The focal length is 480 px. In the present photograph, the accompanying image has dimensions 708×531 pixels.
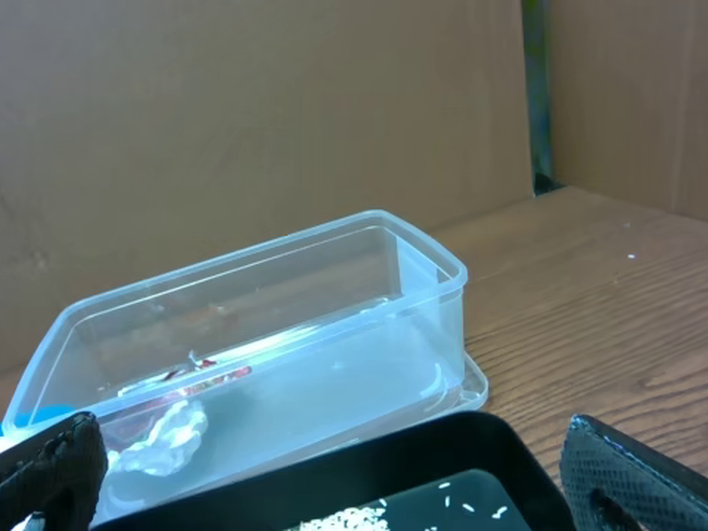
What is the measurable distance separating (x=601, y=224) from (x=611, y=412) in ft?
1.076

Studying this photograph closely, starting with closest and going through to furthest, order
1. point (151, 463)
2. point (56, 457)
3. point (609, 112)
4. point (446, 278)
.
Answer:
1. point (56, 457)
2. point (151, 463)
3. point (446, 278)
4. point (609, 112)

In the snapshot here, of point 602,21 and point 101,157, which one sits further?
point 602,21

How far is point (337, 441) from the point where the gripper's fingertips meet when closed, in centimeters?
26.4

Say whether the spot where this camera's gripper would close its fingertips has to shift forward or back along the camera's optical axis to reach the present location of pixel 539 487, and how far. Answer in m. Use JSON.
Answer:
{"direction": "forward", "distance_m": 0.160}

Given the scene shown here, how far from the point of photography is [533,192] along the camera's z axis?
737mm

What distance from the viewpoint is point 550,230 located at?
24.10 inches

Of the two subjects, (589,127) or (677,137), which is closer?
(677,137)

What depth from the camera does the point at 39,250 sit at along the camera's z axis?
53.0cm

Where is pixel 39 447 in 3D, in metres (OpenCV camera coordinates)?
(-0.051, 0.029, 0.074)

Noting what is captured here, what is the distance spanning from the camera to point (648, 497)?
2.84 inches

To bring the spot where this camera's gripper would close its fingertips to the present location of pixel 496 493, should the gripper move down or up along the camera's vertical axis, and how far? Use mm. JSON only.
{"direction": "down", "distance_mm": 101}

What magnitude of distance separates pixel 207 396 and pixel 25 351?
1.350ft

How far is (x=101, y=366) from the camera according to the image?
1.429 feet

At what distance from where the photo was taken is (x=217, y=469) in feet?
1.056

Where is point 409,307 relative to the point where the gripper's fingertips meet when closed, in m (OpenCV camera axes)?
(0.041, -0.007, 0.221)

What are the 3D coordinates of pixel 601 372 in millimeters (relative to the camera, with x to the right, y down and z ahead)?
(186, 81, 369)

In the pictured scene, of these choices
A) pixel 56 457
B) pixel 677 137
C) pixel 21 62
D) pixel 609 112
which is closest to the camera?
pixel 56 457

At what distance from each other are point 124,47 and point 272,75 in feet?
0.523

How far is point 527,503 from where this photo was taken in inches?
10.54

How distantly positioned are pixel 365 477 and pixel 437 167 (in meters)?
0.468

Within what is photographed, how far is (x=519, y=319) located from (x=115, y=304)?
14.79 inches

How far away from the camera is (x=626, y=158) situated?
24.42 inches

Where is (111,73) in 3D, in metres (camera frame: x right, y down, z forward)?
(-0.259, -0.206, 0.494)

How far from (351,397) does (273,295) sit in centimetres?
17.8

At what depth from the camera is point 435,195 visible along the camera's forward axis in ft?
2.234

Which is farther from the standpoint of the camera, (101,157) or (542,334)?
(101,157)
